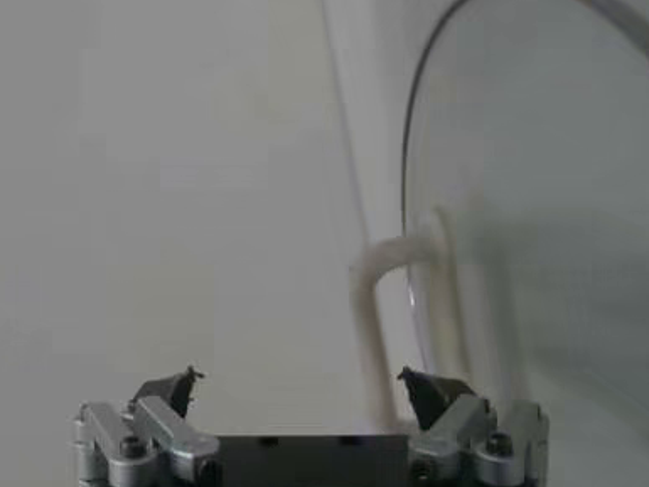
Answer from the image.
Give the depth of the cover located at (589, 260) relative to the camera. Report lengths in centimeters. 20.8 cm from the camera.
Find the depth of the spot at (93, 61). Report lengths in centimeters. Roughly 50.8 cm.
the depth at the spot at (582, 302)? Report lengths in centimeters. Around 21.7 cm.
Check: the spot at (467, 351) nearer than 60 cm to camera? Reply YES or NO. YES
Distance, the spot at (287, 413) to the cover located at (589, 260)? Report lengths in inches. Best guess: 14.9 in.
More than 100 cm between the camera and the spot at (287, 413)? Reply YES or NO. NO
